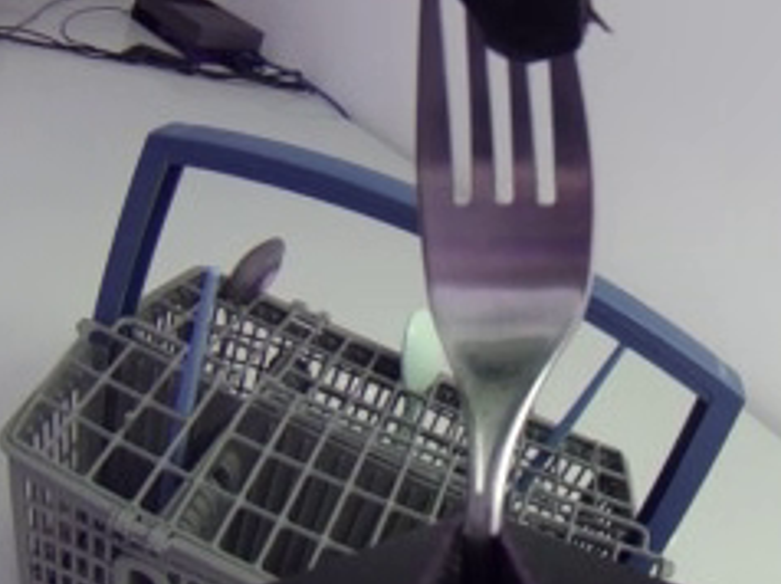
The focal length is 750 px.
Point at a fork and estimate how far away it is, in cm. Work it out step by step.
Location: (503, 250)
Endpoints: (424, 252), (589, 252)
Size in the image = 589 - 424 = 165 px
Real size ≈ 2.4 cm
Depth = focal length * real size / size in the image = 750 * 2.4 / 165 = 10.9 cm
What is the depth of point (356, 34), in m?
0.968
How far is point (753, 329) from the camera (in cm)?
71.6
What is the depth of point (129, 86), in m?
0.796
